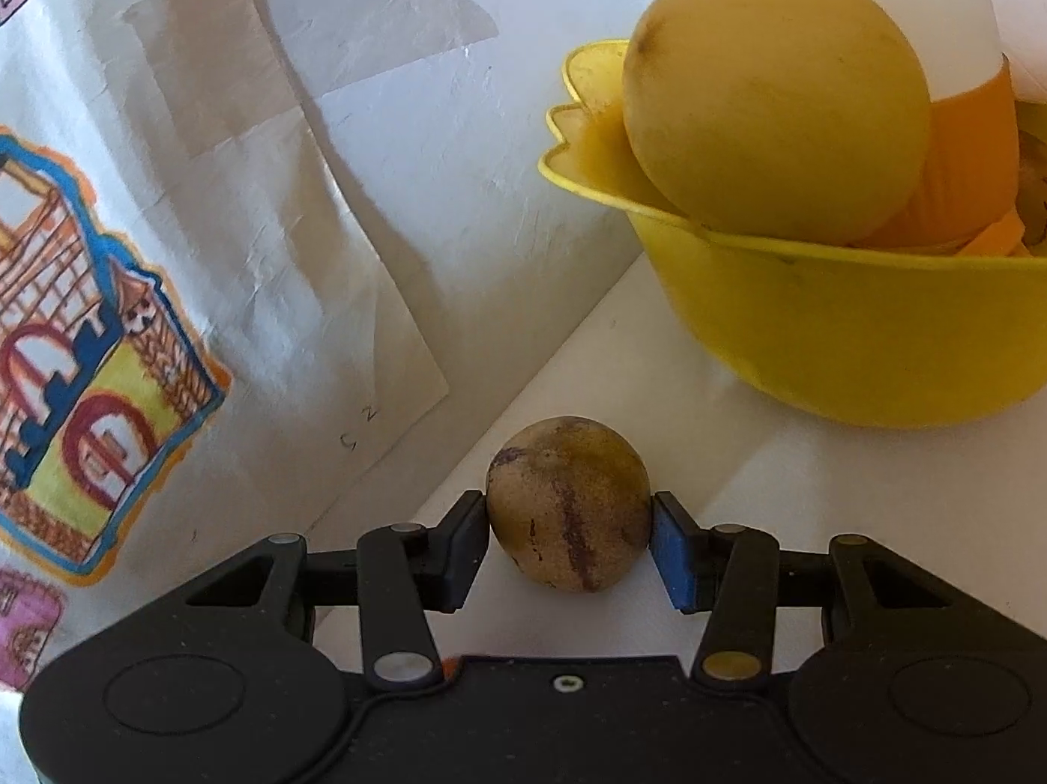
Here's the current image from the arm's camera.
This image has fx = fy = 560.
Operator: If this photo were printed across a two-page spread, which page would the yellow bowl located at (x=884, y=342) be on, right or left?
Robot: Right
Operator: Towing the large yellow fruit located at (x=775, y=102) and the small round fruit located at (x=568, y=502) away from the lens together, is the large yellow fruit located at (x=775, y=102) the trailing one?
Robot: Yes
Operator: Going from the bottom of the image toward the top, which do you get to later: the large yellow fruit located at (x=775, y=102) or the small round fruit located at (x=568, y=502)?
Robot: The large yellow fruit
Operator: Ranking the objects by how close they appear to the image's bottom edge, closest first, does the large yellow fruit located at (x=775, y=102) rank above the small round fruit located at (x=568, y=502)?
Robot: No
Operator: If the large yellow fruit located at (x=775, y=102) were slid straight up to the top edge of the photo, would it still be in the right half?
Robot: Yes
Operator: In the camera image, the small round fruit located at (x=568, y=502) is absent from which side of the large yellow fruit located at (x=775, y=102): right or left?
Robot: Right
